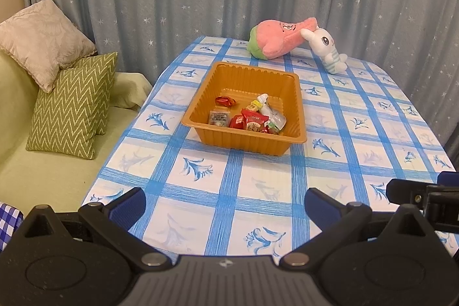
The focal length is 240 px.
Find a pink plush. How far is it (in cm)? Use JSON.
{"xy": [277, 37], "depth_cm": 72.6}
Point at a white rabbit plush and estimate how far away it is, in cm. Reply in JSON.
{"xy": [326, 50], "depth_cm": 70.3}
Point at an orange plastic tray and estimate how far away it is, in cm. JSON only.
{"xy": [294, 94], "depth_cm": 52.9}
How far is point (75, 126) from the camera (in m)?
0.81
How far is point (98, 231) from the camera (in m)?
0.07
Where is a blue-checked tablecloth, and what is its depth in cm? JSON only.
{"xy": [232, 185], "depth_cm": 39.0}
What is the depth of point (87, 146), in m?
0.82
